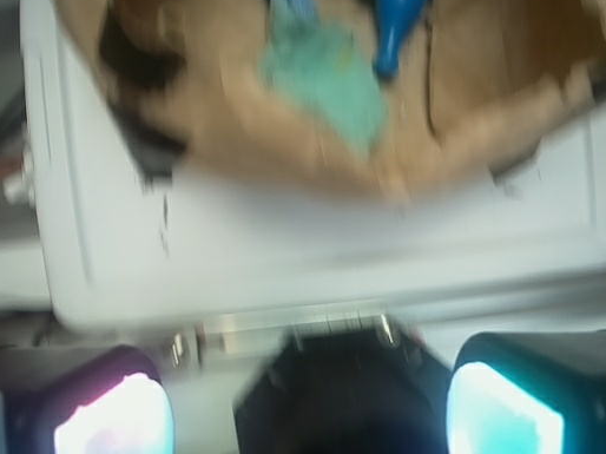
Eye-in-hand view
Q1. Compute the depth of the point at (60, 229) in camera coordinates. (in centimetres)
A1. 25.1 cm.

Q2. Please tell me the depth of the point at (557, 257) as seen from the camera. (in centimetres)
A2. 27.2 cm.

Q3. Give me the direct distance from the point at (60, 229) to the point at (512, 205). (in centimetres)
A3. 31.1 cm.

Q4. How far is the point at (554, 241) from where the picture was taken in centimetres?
A4. 27.3 cm.

Q5. What's the depth of the point at (304, 221) in this frame in centimetres?
A5. 26.2 cm.

Q6. how far the point at (554, 241) from the point at (557, 257)
(in centimetres)
A6. 1.2 cm.

Q7. Judge whether the point at (202, 303) lies more than 50 cm away from the camera. (yes/no)
A7. No.

Q8. Can you tell how far the point at (588, 182) is from the camera in centimetres?
A8. 27.8 cm.

